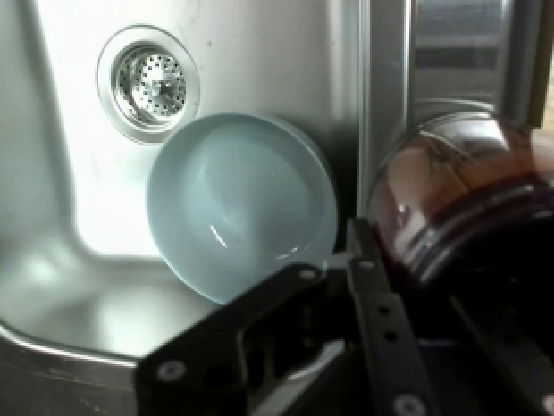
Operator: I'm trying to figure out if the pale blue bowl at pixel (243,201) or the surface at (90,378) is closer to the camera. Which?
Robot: the surface at (90,378)
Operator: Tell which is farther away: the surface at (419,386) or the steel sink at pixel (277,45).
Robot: the steel sink at pixel (277,45)
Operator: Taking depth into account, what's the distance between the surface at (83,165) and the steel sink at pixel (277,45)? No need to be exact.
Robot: about 253 mm
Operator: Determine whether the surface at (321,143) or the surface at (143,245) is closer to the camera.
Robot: the surface at (321,143)
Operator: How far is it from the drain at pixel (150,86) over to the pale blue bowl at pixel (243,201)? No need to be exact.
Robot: about 148 mm
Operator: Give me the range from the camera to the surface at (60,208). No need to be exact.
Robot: about 484 mm
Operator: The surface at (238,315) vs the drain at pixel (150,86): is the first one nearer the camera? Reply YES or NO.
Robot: YES
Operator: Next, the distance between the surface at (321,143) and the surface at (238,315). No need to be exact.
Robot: about 311 mm
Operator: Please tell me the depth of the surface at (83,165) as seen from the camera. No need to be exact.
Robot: about 476 mm
